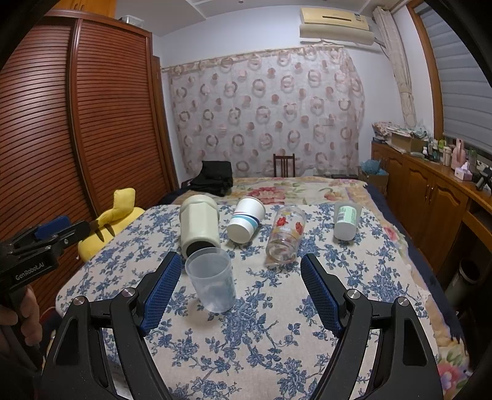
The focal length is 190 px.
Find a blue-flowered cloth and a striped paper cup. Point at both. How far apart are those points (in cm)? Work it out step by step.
Blue-flowered cloth: pixel (246, 332), depth ≈ 20.0 cm
Striped paper cup: pixel (246, 223), depth ≈ 35.9 cm
Offset across the image ≈ 12.6 cm
Depth offset = 35.9 - 20.0 = 15.9 cm
Total distance = √(offset across the image² + depth offset²) = √(12.6² + 15.9²) = 20.3 cm
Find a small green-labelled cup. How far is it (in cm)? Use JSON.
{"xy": [344, 221], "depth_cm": 32.1}
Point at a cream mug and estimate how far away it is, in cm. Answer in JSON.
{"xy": [198, 226], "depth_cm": 31.9}
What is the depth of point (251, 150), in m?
2.140
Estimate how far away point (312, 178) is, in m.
1.419
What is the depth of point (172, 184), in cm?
149.0
